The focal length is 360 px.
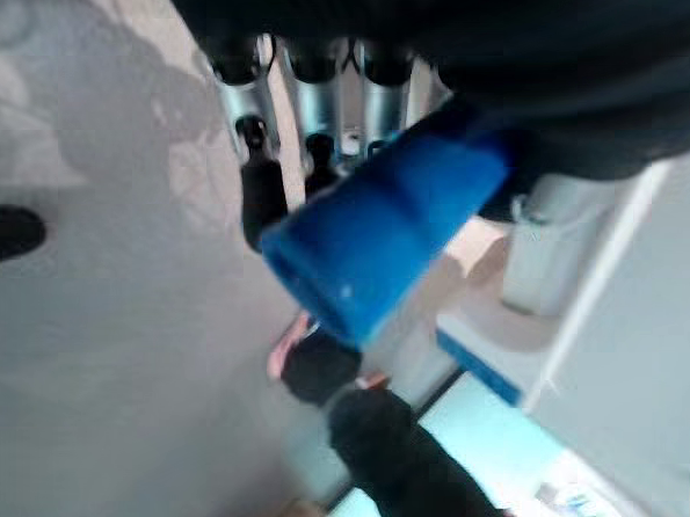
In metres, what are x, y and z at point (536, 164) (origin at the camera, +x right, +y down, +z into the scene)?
(0.047, -0.023, 0.089)

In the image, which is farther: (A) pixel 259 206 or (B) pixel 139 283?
(B) pixel 139 283

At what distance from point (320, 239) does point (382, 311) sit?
2.2 cm

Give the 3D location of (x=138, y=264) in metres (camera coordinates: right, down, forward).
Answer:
(-0.331, 0.012, 0.596)

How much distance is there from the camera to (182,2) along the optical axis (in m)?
0.075

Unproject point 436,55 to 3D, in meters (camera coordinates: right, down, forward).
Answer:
(0.016, -0.036, 0.065)

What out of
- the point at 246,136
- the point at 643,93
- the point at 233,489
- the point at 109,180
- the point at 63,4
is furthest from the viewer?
the point at 233,489

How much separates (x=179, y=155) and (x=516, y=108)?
591 millimetres

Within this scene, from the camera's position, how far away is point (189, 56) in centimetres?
52.6

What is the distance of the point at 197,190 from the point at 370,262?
59.6cm

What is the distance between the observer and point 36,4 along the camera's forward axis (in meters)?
0.418

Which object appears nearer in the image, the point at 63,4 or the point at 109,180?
the point at 63,4

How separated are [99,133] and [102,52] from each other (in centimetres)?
9.7

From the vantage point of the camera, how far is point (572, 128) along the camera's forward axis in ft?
0.221

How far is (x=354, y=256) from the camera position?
74 millimetres

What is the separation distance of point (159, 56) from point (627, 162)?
58.2cm

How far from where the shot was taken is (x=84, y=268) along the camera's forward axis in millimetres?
552

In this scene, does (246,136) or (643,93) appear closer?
(643,93)

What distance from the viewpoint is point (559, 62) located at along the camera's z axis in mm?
56

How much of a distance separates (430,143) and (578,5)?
0.041 metres

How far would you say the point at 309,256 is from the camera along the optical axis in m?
0.073

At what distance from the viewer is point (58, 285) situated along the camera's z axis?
54.0 centimetres

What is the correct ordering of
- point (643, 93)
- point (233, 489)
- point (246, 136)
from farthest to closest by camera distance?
1. point (233, 489)
2. point (246, 136)
3. point (643, 93)
